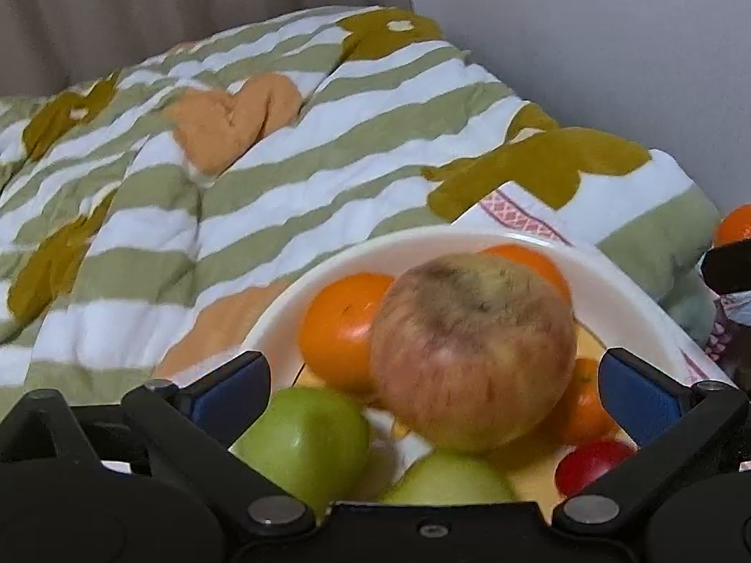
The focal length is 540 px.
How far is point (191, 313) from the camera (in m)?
0.52
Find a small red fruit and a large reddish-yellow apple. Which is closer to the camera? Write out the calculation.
Small red fruit: at (588, 461), depth ~ 19.0 cm
Large reddish-yellow apple: at (473, 338), depth ~ 15.6 cm
Comparison: 15.6 < 19.0
Answer: large reddish-yellow apple
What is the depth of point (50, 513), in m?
0.05
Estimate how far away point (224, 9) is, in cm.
115.4
